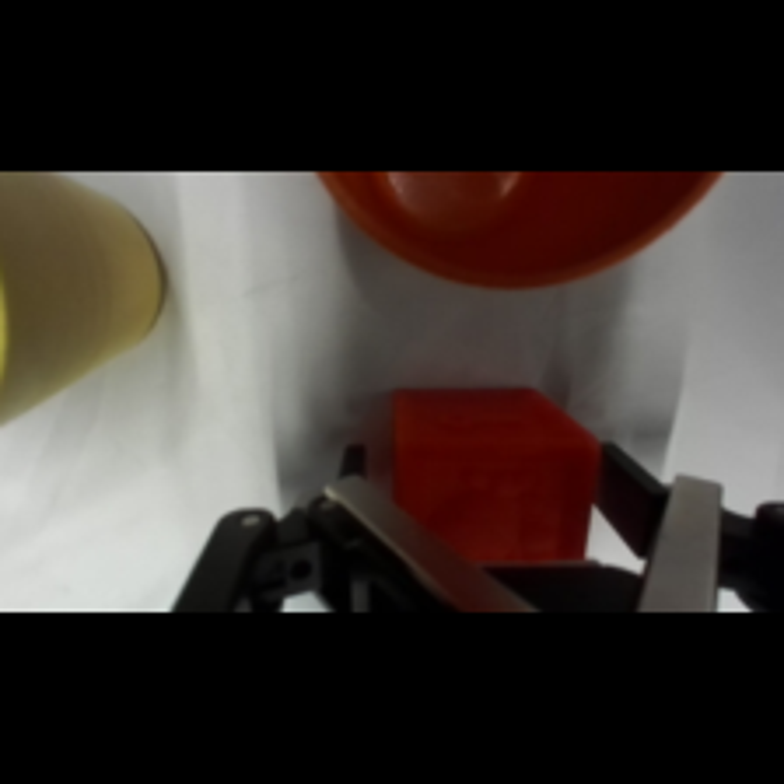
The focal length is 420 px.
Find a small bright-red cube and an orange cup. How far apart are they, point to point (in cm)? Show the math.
Small bright-red cube: pixel (498, 477), depth: about 12.1 cm
Orange cup: pixel (495, 229), depth: about 13.8 cm
Gap across the image: about 7.8 cm
Depth gap = 13.8 - 12.1 = 1.7 cm
Total distance = sqrt(gap across the image^2 + depth gap^2) = sqrt(7.8^2 + 1.7^2) = 8.0 cm
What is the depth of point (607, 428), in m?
0.167
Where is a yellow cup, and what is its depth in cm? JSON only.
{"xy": [78, 278], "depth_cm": 9.8}
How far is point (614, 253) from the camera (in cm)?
7.4
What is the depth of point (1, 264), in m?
0.075
